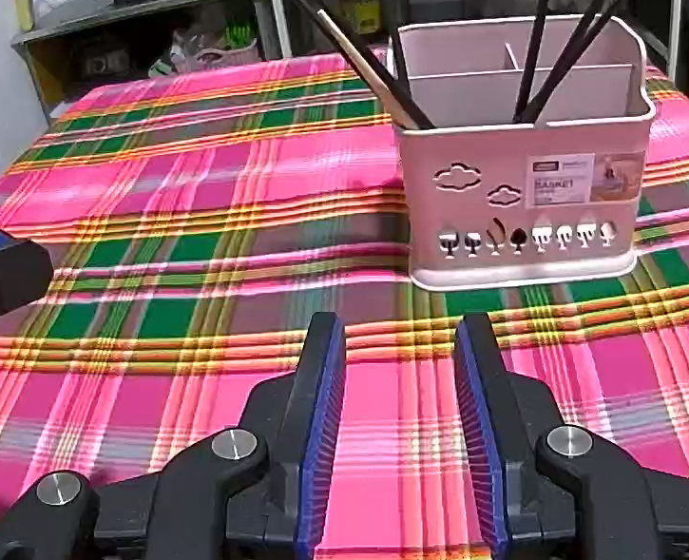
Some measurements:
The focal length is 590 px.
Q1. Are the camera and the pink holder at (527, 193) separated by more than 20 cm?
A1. Yes

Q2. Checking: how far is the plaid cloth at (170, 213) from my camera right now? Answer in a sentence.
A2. I'd say 48.2 cm.

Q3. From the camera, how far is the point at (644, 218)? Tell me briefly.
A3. 37.7 cm, roughly.

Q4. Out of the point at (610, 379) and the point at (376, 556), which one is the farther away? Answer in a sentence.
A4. That would be the point at (610, 379).

